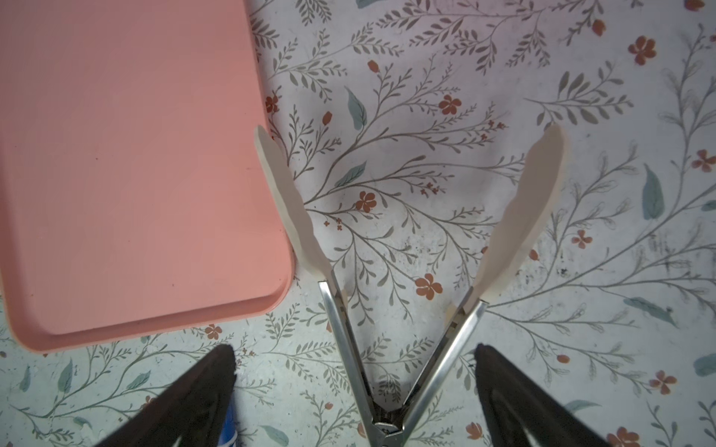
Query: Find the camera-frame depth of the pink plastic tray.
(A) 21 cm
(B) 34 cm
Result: A
